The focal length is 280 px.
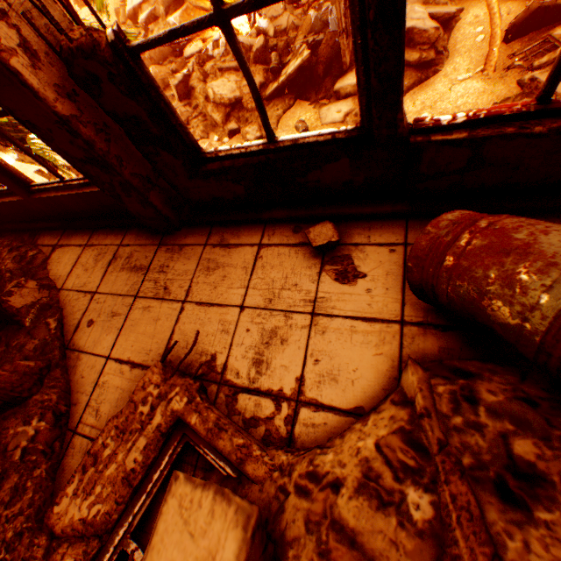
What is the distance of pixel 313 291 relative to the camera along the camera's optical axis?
1.98m

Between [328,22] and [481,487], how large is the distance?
20.2m

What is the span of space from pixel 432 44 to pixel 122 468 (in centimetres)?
1670

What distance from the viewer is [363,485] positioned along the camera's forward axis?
1.19 metres

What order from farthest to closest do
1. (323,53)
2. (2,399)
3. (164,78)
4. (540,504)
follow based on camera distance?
(164,78) → (323,53) → (2,399) → (540,504)

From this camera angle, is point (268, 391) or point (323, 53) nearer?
point (268, 391)

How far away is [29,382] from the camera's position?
7.00ft

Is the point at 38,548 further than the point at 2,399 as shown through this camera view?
No

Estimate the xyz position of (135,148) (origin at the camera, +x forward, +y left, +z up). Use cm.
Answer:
(225, 116, 106)

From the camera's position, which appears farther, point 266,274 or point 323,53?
point 323,53

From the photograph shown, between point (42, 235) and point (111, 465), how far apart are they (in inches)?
131

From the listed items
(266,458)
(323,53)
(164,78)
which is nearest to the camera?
(266,458)

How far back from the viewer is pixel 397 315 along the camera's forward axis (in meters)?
1.72

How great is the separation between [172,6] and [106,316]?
101 ft

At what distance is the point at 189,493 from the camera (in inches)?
51.1

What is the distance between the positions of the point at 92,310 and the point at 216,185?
169 cm

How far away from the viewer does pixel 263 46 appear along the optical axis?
15.0m

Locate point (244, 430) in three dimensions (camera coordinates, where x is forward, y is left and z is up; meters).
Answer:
(1.67, 0.22, -0.89)

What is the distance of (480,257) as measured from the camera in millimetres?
1135

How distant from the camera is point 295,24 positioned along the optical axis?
16578 millimetres

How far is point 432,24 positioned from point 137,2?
30.0 metres

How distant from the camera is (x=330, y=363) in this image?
5.65 ft

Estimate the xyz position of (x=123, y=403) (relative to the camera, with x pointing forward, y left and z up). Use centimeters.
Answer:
(209, 117, -92)
